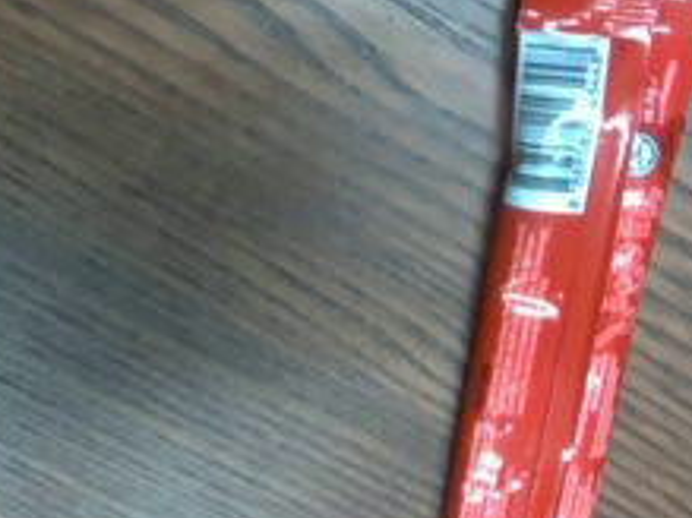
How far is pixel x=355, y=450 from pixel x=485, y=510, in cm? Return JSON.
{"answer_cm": 2.9}

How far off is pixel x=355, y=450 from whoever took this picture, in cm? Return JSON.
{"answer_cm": 22.7}

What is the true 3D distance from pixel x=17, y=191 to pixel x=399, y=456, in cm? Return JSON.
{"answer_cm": 9.9}

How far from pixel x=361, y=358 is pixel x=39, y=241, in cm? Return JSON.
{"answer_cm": 7.1}

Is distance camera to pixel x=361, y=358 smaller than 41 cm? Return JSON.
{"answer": true}

